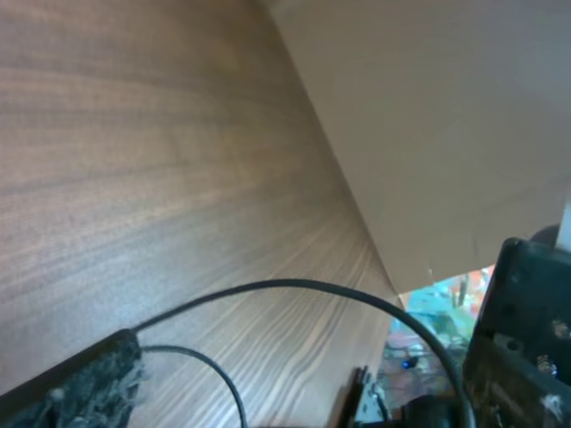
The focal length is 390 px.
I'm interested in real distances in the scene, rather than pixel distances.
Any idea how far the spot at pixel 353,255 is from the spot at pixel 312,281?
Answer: 24.6 cm
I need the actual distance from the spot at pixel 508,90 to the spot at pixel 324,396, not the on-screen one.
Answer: 70.2 cm
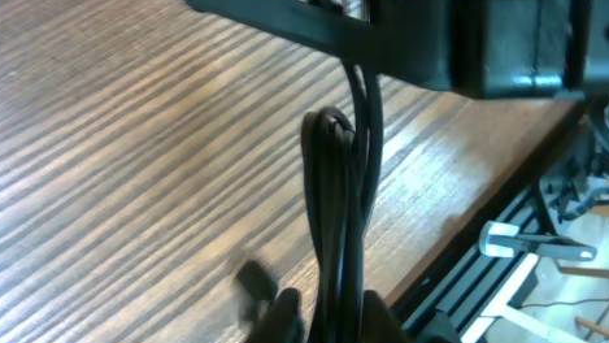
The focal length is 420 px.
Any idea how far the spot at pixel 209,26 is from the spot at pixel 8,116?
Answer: 9.6 cm
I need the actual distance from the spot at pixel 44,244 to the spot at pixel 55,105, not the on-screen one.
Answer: 6.3 cm
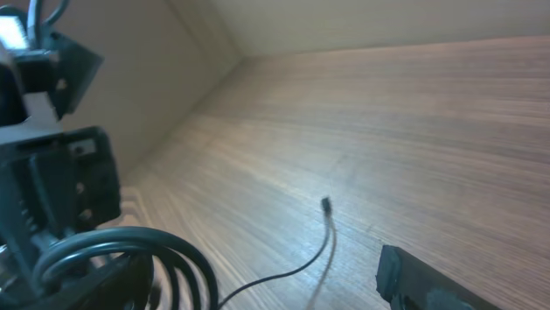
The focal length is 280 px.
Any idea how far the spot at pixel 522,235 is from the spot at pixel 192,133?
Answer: 69.4 cm
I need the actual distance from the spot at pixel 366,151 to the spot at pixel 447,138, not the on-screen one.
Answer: 10.3 cm
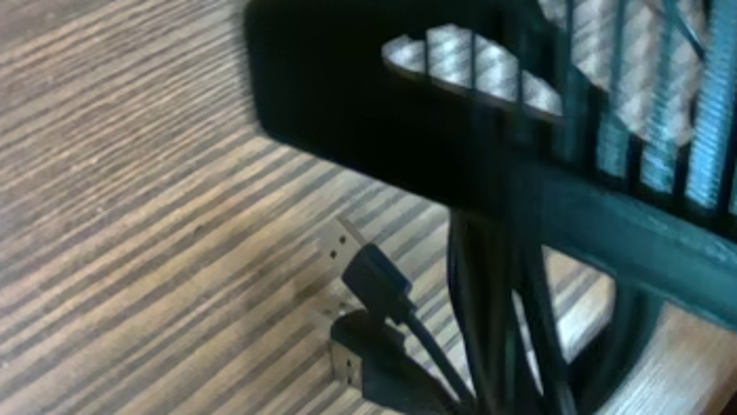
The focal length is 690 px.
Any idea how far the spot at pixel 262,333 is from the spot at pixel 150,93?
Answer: 7.3 cm
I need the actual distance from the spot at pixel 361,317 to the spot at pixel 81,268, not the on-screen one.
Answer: 7.8 cm
